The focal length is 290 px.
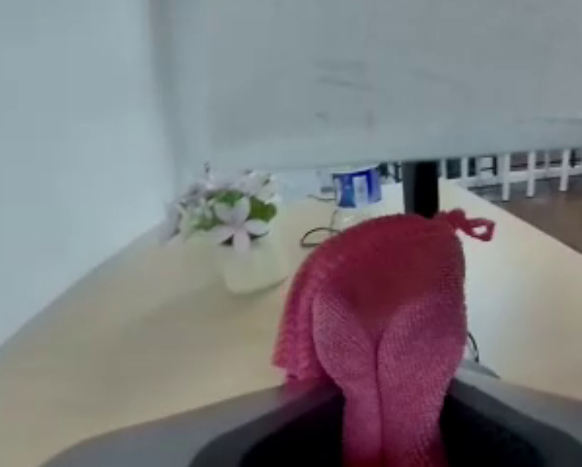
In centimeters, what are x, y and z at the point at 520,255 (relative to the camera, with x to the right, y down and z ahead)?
(33.9, 3.6, 34.9)

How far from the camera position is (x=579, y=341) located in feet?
0.605

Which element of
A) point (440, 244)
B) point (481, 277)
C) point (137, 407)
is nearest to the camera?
point (440, 244)

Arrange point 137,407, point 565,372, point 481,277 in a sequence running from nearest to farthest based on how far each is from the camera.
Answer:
point 565,372, point 137,407, point 481,277

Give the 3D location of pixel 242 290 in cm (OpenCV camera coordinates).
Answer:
(-7.5, 8.6, 45.4)

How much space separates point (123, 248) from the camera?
34.35 inches

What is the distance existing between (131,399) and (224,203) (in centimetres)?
25.3

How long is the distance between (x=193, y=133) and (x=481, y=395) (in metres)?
1.411

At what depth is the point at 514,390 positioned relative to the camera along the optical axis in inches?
2.34

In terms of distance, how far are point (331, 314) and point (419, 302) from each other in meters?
0.028

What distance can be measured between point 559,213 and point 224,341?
9.622 feet

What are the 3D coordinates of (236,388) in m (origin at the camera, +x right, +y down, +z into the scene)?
(-0.060, 0.151, 0.281)

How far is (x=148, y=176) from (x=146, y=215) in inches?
5.43

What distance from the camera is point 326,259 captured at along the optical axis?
99mm

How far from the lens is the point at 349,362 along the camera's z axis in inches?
3.41

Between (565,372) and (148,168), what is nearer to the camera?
(565,372)

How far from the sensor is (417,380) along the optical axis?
7.4 centimetres

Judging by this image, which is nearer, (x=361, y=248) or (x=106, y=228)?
(x=361, y=248)

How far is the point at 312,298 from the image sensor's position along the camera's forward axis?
99 millimetres

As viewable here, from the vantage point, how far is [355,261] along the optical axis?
0.094 meters

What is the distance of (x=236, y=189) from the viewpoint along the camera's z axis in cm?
40.6

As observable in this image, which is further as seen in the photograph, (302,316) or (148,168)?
(148,168)
